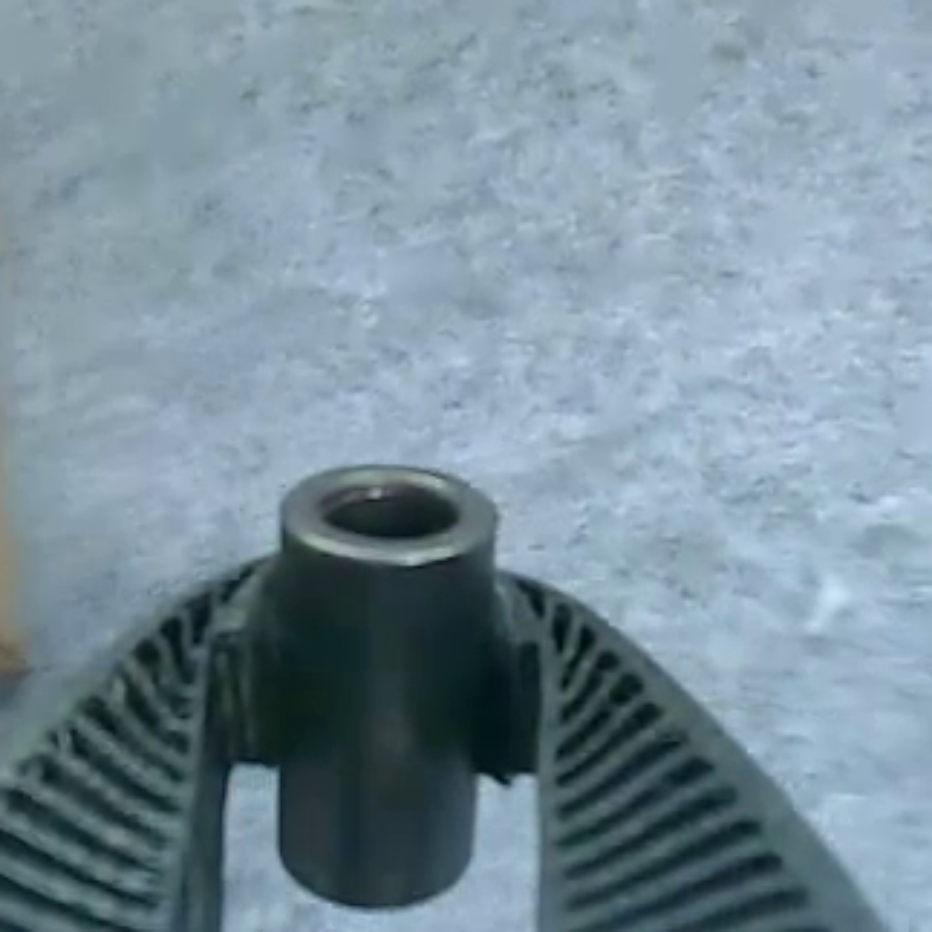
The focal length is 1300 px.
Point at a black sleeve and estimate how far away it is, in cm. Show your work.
Location: (373, 797)
Edges: (361, 469), (397, 906)
Span in pixels = sqrt((397 - 361)^2 + (906 - 469)^2) = 438 px
Real span ≈ 3.8 cm
Distance from the camera = focal length * real span / span in pixels = 1300 * 3.8 / 438 = 11.3 cm
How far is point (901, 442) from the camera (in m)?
0.230
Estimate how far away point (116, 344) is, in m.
0.261
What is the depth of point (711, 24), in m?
0.277
